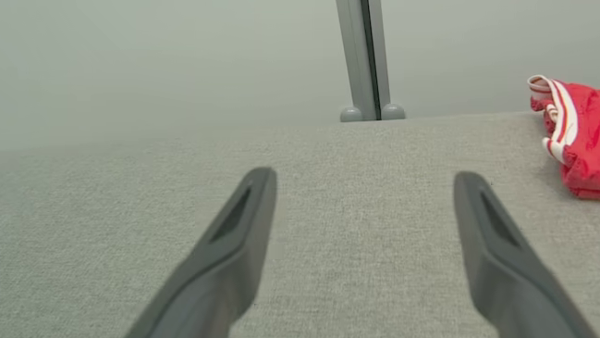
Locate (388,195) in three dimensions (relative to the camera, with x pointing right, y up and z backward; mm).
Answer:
(66, -19, -329)

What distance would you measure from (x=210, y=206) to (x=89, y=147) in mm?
249

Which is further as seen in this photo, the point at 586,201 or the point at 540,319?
the point at 586,201

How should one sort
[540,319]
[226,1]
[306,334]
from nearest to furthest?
[540,319] < [306,334] < [226,1]

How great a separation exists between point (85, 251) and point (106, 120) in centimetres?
59.5

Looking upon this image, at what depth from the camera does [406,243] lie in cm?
28.4

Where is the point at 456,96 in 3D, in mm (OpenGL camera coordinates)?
(247, 115, -686)

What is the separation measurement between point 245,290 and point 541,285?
5.2cm

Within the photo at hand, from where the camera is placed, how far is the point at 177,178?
0.424m

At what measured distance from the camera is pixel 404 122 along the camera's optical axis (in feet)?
1.442

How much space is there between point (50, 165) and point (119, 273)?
25.1 cm

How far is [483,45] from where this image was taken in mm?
631

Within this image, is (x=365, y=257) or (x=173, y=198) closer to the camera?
(x=365, y=257)

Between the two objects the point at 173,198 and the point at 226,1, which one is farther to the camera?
the point at 226,1

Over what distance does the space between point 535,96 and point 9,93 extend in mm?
922

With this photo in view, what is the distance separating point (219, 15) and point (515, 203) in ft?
1.853

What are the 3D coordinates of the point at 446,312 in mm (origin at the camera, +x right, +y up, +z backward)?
(79, -77, -237)

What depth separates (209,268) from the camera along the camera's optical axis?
81mm

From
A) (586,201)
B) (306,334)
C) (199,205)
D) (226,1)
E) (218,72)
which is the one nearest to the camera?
(306,334)

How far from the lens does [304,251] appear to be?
11.79 inches

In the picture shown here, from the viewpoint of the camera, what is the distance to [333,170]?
37.6 centimetres

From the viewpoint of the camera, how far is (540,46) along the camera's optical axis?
23.93 inches

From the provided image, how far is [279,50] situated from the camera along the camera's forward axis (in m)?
0.721
